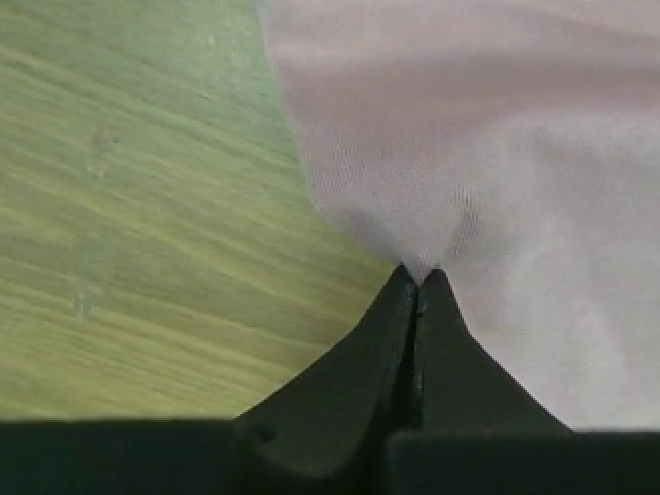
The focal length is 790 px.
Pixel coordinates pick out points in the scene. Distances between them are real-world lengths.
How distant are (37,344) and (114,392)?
0.023m

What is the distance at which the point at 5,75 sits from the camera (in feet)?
0.617

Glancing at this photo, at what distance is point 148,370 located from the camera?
21.9 cm

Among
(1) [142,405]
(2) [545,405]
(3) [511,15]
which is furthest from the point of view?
(1) [142,405]

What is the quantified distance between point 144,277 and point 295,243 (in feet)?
0.133

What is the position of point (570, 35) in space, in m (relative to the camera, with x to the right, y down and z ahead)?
(0.050, -0.044, 0.156)

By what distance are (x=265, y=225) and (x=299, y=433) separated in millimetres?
118

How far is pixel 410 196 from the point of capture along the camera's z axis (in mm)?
177

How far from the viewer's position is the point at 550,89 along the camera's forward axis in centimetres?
16.1

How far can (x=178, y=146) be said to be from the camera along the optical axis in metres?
0.187

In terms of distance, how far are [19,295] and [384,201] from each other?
0.101 metres

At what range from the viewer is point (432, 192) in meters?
0.175

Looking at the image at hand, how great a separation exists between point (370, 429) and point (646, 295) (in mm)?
124

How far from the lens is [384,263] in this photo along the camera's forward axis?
191 millimetres

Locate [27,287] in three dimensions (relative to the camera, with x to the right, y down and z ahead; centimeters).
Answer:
(-7.6, 1.0, 21.4)

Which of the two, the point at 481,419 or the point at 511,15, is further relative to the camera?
the point at 511,15

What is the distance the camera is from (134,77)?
18.2 cm

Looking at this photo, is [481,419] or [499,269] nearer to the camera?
[481,419]

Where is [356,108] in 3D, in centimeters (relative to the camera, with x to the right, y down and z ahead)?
(0.6, -3.0, 17.3)

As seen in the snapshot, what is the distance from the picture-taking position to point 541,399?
197 mm

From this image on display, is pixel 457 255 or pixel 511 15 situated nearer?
pixel 511 15

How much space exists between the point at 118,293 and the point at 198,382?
0.032 m

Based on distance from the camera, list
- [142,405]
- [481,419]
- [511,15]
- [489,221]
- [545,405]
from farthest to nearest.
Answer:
[142,405] > [545,405] > [489,221] > [511,15] > [481,419]
